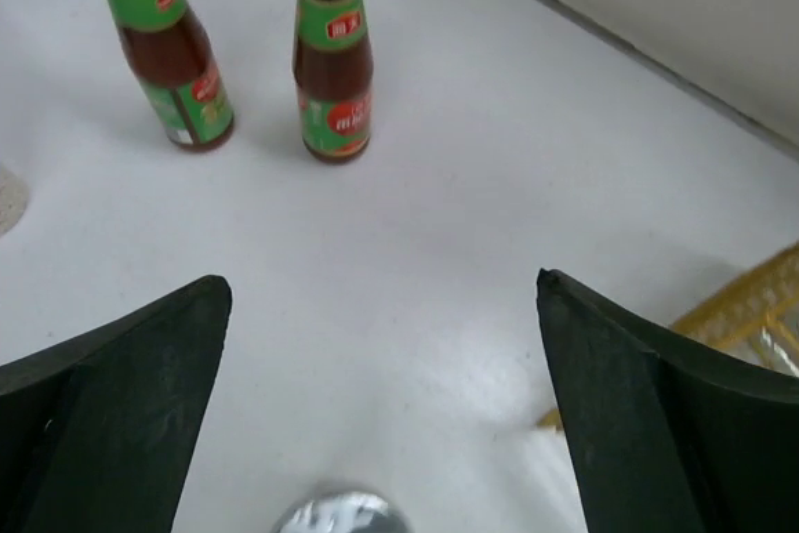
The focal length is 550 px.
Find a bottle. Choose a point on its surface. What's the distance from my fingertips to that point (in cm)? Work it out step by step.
Where the fingertips would meet: at (382, 284), depth: about 14.9 cm
Bottle: at (167, 50), depth: about 32.3 cm
Ahead = object depth - fingertip depth = 32.3 - 14.9 = 17.4 cm
Right of the fingertips: about -13.4 cm
Down from the fingertips: about -11.6 cm
Distance = sqrt(ahead^2 + right^2 + down^2) = sqrt(17.4^2 + (-13.4)^2 + (-11.6)^2) = 24.8 cm
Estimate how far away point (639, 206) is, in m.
0.432
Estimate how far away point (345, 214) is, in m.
0.406
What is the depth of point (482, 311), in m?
0.384
